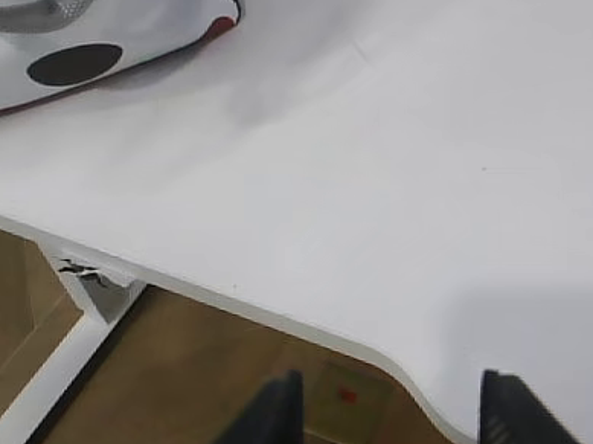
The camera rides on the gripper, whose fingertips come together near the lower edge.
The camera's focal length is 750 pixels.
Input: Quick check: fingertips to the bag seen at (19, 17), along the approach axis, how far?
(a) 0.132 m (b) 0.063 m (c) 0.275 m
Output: c
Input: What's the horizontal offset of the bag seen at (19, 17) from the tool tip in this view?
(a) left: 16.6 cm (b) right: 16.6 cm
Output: a
